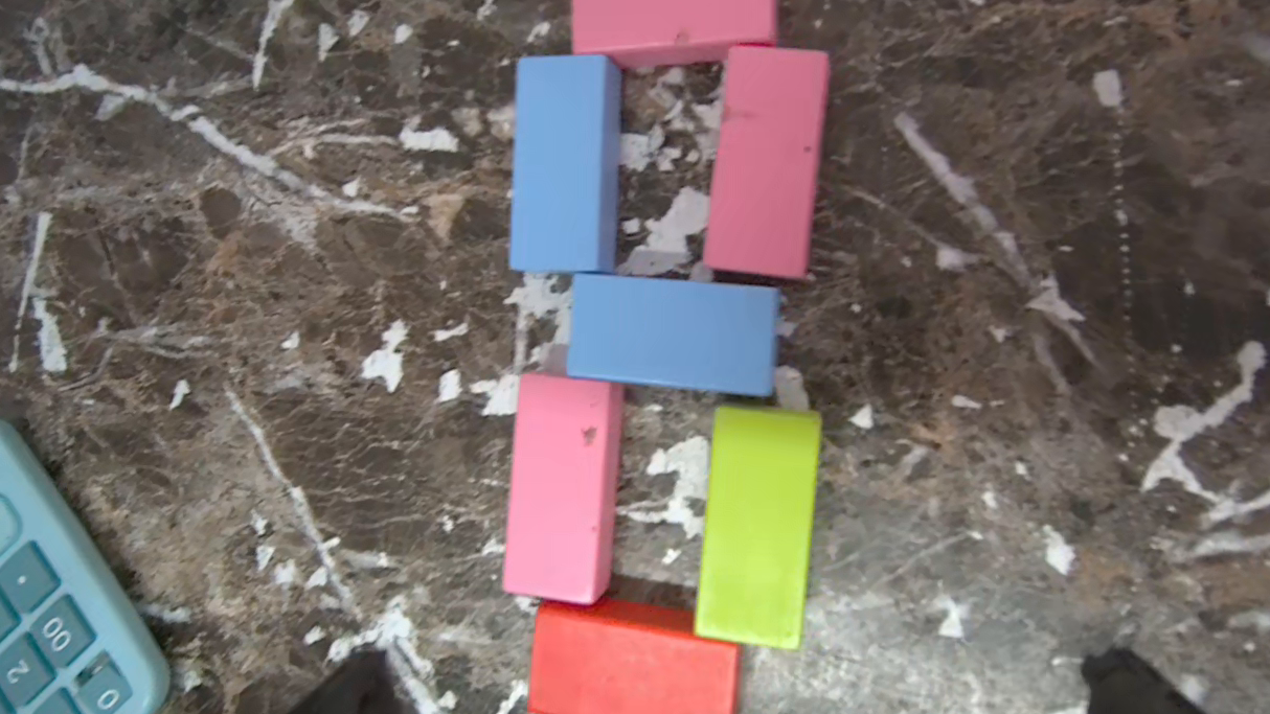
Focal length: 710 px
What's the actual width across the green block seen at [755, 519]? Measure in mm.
29 mm.

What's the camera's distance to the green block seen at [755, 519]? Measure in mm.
196 mm.

